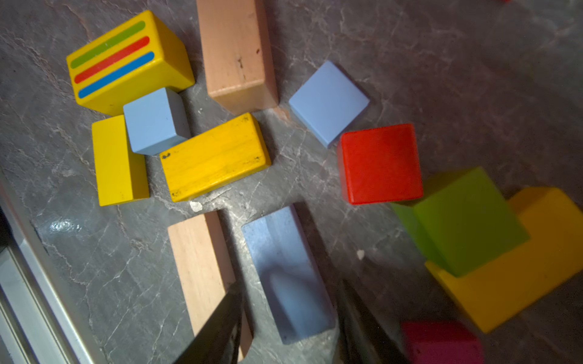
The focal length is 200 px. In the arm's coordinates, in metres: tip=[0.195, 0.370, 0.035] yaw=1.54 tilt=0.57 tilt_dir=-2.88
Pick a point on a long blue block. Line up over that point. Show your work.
Long blue block: pixel (277, 249)
Going straight down, the gripper lands at: (291, 287)
Gap right in the picture ≈ -0.008 m
Gap up in the picture ≈ 0.017 m
Picture right, in the arm's axes = (cos(yaw), sin(yaw)) = (cos(1.54), sin(1.54)) = (0.031, 1.000)
Picture up, in the arm's axes = (-sin(yaw), cos(yaw)) = (-1.000, 0.031)
Move = gap right × picture right + gap up × picture up = -0.008 × (0.031, 1.000) + 0.017 × (-1.000, 0.031) = (-0.017, -0.007) m
New position = tip + move = (0.195, 0.370) + (-0.017, -0.007) = (0.178, 0.363) m
Distance to move = √((-0.017)² + (-0.007)²) = 0.018 m
Lined up to begin with (within 0.02 m)? 0.018 < 0.02, so yes
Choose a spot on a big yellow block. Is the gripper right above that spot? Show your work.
Big yellow block: pixel (520, 277)
Going straight down, the gripper lands at: (291, 287)
Gap right in the picture ≈ 0.099 m
Gap up in the picture ≈ 0.012 m
Picture right, in the arm's axes = (cos(yaw), sin(yaw)) = (cos(1.54), sin(1.54)) = (0.031, 1.000)
Picture up, in the arm's axes = (-sin(yaw), cos(yaw)) = (-1.000, 0.031)
Move = gap right × picture right + gap up × picture up = 0.099 × (0.031, 1.000) + 0.012 × (-1.000, 0.031) = (-0.009, 0.099) m
New position = tip + move = (0.195, 0.370) + (-0.009, 0.099) = (0.186, 0.469) m
Distance to move = √((-0.009)² + 0.099²) = 0.099 m
Lined up (within 0.02 m)? 0.099 ≥ 0.02, so no
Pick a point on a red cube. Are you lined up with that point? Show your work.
Red cube: pixel (380, 164)
Going straight down, the gripper lands at: (291, 287)
Gap right in the picture ≈ 0.038 m
Gap up in the picture ≈ 0.055 m
Picture right, in the arm's axes = (cos(yaw), sin(yaw)) = (cos(1.54), sin(1.54)) = (0.031, 1.000)
Picture up, in the arm's axes = (-sin(yaw), cos(yaw)) = (-1.000, 0.031)
Move = gap right × picture right + gap up × picture up = 0.038 × (0.031, 1.000) + 0.055 × (-1.000, 0.031) = (-0.054, 0.040) m
New position = tip + move = (0.195, 0.370) + (-0.054, 0.040) = (0.141, 0.410) m
Distance to move = √((-0.054)² + 0.040²) = 0.067 m
Lined up (within 0.02 m)? 0.067 ≥ 0.02, so no
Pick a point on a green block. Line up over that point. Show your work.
Green block: pixel (466, 220)
Going straight down, the gripper lands at: (291, 287)
Gap right in the picture ≈ 0.070 m
Gap up in the picture ≈ 0.035 m
Picture right, in the arm's axes = (cos(yaw), sin(yaw)) = (cos(1.54), sin(1.54)) = (0.031, 1.000)
Picture up, in the arm's axes = (-sin(yaw), cos(yaw)) = (-1.000, 0.031)
Move = gap right × picture right + gap up × picture up = 0.070 × (0.031, 1.000) + 0.035 × (-1.000, 0.031) = (-0.033, 0.071) m
New position = tip + move = (0.195, 0.370) + (-0.033, 0.071) = (0.162, 0.441) m
Distance to move = √((-0.033)² + 0.071²) = 0.078 m
Lined up to begin with (within 0.02 m)? 0.078 ≥ 0.02, so no
